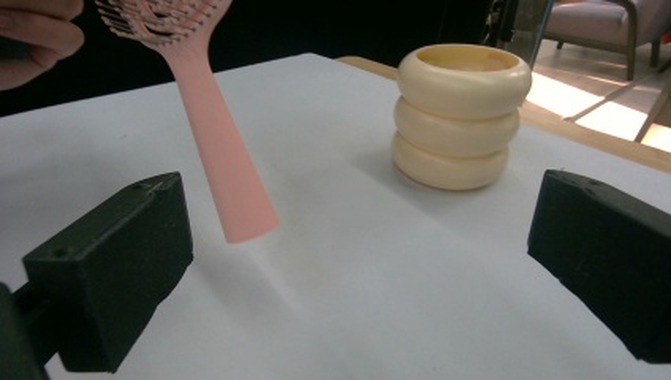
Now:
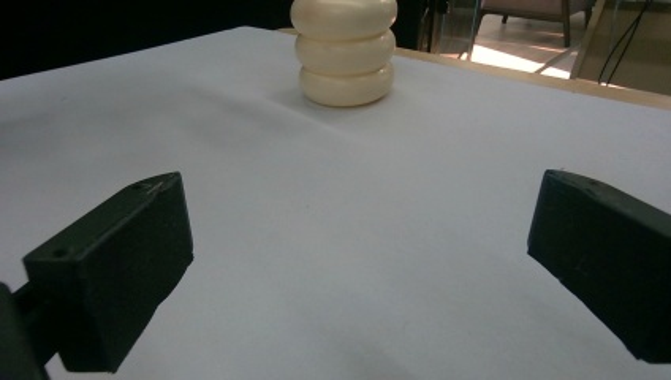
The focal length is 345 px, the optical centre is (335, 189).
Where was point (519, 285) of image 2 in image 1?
out of view
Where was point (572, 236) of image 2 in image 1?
on the gripper
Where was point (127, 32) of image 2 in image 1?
hidden
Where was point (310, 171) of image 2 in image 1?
[420, 296]
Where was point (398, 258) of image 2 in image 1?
out of view
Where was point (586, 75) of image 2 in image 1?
[663, 120]
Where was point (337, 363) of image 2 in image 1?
out of view
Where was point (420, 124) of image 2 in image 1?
hidden
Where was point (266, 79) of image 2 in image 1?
[343, 133]
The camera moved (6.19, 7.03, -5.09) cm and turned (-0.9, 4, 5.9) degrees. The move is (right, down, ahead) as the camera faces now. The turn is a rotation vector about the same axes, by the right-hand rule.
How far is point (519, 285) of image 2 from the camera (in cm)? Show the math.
Same point in image 1: out of view, so can't triangulate
Depth ≈ 17.1 cm
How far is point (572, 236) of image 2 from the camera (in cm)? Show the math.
Same point in image 1: it moves with the camera, so can't triangulate
Depth ≈ 7.9 cm
